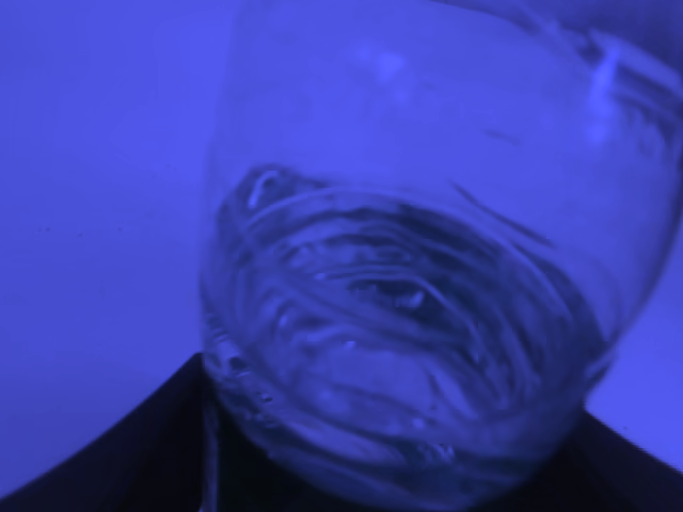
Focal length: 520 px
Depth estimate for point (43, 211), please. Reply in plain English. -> The z-distance from the camera to point (43, 211) is 8.0 in.
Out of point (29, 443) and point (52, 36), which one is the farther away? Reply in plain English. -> Between point (29, 443) and point (52, 36), the object deeper in the scene is point (52, 36).
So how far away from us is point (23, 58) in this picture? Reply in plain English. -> As far as I can tell, point (23, 58) is 11.7 in from the camera.
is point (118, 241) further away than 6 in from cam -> Yes.
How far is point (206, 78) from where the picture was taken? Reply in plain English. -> The z-distance from the camera to point (206, 78) is 12.8 in.
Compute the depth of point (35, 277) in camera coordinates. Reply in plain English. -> The picture puts point (35, 277) at a depth of 7.0 in.
